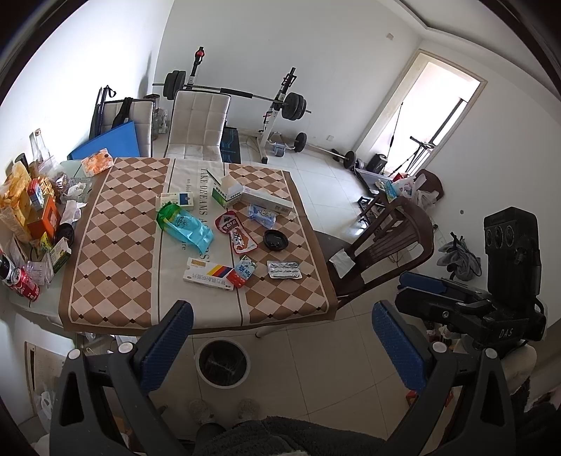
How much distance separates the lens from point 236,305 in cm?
54.2

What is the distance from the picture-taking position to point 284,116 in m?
2.030

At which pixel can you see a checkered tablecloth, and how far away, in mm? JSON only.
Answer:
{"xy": [116, 253], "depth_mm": 475}

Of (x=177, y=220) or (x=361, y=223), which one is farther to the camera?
(x=361, y=223)

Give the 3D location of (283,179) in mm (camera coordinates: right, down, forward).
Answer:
(6, -266, 958)

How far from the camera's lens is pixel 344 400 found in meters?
1.064

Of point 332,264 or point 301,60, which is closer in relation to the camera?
point 332,264

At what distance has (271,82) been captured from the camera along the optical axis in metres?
1.995

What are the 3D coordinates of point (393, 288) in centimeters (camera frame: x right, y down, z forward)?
(107.8, 49.5, 184.1)

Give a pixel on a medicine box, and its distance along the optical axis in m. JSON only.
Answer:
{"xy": [207, 277], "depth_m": 0.548}

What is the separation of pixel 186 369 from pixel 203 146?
1461mm

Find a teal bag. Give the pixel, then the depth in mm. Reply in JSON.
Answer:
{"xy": [188, 228], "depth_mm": 584}

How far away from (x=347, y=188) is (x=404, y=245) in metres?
1.746

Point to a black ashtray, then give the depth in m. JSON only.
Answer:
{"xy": [275, 240], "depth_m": 0.714}

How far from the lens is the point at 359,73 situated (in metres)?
2.000

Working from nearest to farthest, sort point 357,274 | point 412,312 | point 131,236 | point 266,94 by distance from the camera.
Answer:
point 412,312 → point 131,236 → point 357,274 → point 266,94

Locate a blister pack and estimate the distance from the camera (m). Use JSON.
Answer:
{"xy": [284, 270], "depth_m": 0.663}

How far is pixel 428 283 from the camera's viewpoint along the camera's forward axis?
0.607 feet

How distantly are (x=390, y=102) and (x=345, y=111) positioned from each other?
0.717 meters

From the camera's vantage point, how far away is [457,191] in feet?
4.995

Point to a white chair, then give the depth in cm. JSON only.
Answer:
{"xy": [198, 123], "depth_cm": 124.9}

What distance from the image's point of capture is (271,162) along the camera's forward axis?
233.5 centimetres

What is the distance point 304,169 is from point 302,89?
1028 mm
